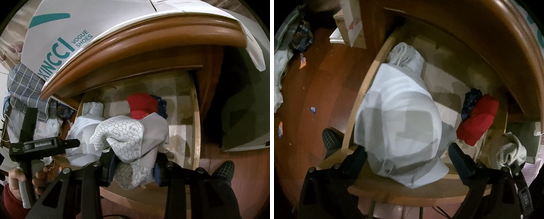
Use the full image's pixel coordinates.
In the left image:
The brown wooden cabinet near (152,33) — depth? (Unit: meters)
around 0.067 m

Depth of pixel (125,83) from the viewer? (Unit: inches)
around 14.1 in

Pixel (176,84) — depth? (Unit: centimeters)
around 27.5 cm

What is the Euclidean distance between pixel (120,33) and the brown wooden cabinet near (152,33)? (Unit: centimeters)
around 3.1 cm

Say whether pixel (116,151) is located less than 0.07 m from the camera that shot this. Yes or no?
no

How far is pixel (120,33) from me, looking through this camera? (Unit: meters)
around 0.076 m

